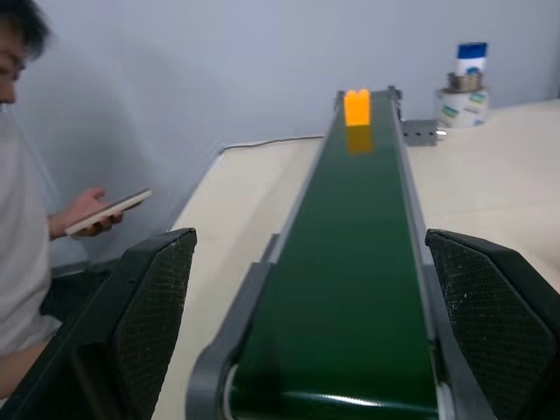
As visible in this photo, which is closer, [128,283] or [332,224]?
[128,283]

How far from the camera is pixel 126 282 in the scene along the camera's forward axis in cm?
6.7

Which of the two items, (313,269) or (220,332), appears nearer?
(220,332)

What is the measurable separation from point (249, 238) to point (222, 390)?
10.49 inches

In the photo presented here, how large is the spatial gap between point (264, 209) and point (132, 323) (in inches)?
15.53

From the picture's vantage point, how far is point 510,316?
6.6cm

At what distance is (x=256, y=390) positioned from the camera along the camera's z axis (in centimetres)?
13.5

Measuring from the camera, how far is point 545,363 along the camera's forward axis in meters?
0.06

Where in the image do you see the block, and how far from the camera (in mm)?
(356, 106), 463 mm

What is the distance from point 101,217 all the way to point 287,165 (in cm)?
39.4

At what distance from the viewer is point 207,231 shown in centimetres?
42.8

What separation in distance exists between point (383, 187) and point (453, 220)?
0.416 feet

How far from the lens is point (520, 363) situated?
0.209 ft

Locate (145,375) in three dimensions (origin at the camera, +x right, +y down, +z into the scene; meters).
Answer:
(-0.026, 0.032, 0.067)

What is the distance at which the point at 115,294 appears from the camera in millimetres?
64

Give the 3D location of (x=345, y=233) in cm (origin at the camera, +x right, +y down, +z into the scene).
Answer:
(4.3, 1.4, 22.7)

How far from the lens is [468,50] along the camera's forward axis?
1.912 feet

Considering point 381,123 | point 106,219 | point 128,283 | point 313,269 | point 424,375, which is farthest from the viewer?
point 106,219
